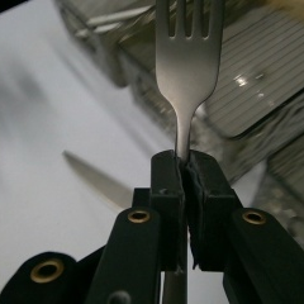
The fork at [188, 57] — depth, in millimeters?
approximately 83 mm
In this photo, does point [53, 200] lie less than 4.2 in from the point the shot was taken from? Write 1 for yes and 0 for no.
0
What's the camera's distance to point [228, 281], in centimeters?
approximately 7.0 cm
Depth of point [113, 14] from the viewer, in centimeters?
approximately 41.9 cm
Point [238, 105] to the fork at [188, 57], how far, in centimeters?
approximately 22.1 cm
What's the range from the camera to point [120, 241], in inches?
approximately 2.3 in
